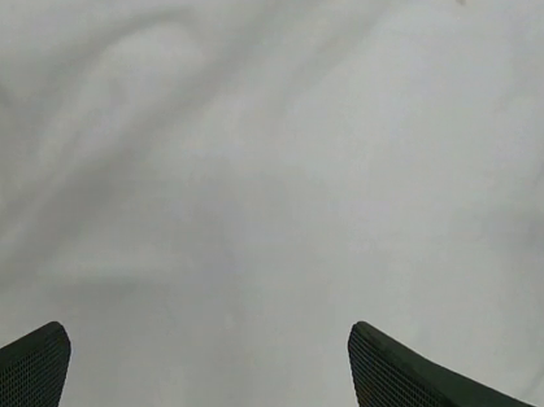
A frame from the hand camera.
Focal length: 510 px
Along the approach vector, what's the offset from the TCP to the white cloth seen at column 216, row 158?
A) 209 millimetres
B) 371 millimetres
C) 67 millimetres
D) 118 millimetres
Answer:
D) 118 millimetres
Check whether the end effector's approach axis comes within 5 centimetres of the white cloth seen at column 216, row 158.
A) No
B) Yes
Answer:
B) Yes
